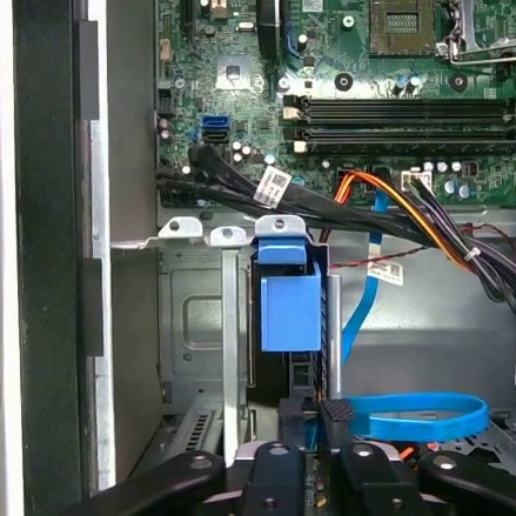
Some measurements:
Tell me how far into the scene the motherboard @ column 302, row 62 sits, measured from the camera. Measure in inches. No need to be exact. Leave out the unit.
12
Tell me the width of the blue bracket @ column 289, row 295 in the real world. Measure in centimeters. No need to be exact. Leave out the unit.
2
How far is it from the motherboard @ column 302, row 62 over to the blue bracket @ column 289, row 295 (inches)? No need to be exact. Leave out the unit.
8
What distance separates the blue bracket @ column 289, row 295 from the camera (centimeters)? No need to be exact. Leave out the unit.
16
